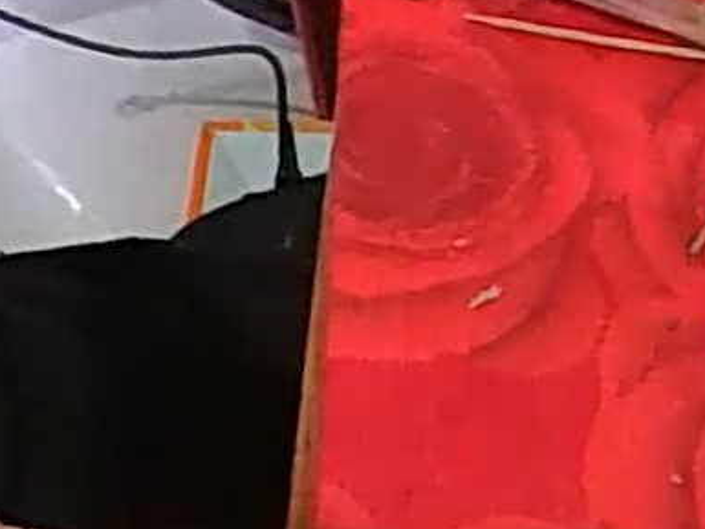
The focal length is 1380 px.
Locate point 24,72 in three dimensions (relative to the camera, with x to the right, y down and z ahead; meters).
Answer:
(-0.223, -0.131, 0.936)

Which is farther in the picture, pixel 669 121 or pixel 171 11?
pixel 171 11

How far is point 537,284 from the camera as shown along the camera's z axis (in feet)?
0.928

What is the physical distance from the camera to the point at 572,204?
0.953 ft

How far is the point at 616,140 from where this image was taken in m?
0.299

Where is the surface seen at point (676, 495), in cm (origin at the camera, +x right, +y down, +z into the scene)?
(6.1, 4.3, 26.1)

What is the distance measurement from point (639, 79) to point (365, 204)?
0.070 metres

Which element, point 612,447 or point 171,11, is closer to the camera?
point 612,447

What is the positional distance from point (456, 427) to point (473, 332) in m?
0.020

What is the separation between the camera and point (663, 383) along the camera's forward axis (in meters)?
0.272

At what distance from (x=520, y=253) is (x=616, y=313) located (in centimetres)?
2.3

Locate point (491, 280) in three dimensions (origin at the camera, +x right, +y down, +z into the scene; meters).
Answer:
(0.029, 0.003, 0.282)

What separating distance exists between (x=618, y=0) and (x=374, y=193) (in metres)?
0.078

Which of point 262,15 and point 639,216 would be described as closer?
point 639,216

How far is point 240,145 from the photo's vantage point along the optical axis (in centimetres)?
74.7

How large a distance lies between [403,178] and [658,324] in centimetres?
6.2

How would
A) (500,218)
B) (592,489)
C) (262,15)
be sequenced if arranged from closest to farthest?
(592,489)
(500,218)
(262,15)

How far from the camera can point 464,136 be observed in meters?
0.300

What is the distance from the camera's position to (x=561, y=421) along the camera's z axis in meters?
0.269

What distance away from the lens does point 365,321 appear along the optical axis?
0.281 m

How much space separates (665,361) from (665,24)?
8.5 cm

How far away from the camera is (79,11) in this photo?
0.991 m

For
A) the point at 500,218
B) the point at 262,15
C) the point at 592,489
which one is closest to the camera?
the point at 592,489
